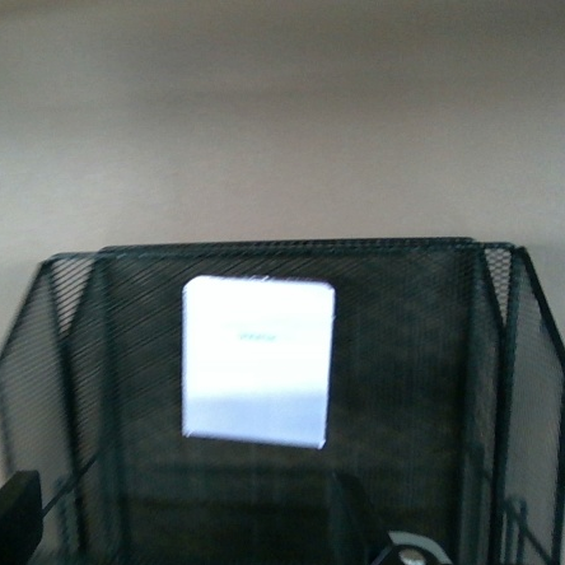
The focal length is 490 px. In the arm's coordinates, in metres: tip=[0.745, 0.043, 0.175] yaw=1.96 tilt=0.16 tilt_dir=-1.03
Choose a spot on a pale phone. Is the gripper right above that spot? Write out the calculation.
Pale phone: pixel (258, 362)
Where the gripper would land: (228, 397)
Offset right in the picture ≈ 0.016 m
Offset up in the picture ≈ 0.020 m
Picture right, in the arm's axes = (cos(yaw), sin(yaw)) = (cos(1.96), sin(1.96)) = (-0.379, 0.925)
Picture up, in the arm's axes = (-sin(yaw), cos(yaw)) = (-0.925, -0.379)
Move = offset right · picture right + offset up · picture up = 0.016 · (-0.379, 0.925) + 0.020 · (-0.925, -0.379) = (-0.025, 0.007) m
Target = tip + move = (0.745, 0.043) + (-0.025, 0.007) = (0.720, 0.050) m
Length of the move = √((-0.025)² + 0.007²) = 0.026 m
Lined up (within 0.02 m)? 0.026 ≥ 0.02, so no
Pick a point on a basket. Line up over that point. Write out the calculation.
Basket: pixel (424, 382)
Where the gripper would land: (228, 397)
Offset right in the picture ≈ 0.117 m
Offset up in the picture ≈ -0.012 m, after correcting for the viewing angle (in raw pixels, the point is above the landing spot)
Picture right, in the arm's axes = (cos(yaw), sin(yaw)) = (cos(1.96), sin(1.96)) = (-0.379, 0.925)
Picture up, in the arm's axes = (-sin(yaw), cos(yaw)) = (-0.925, -0.379)
Move = offset right · picture right + offset up · picture up = 0.117 · (-0.379, 0.925) + (-0.012) · (-0.925, -0.379) = (-0.033, 0.113) m
Target = tip + move = (0.745, 0.043) + (-0.033, 0.113) = (0.712, 0.156) m
Length of the move = √((-0.033)² + 0.113²) = 0.118 m
Already lined up (within 0.02 m)? 0.118 ≥ 0.02, so no
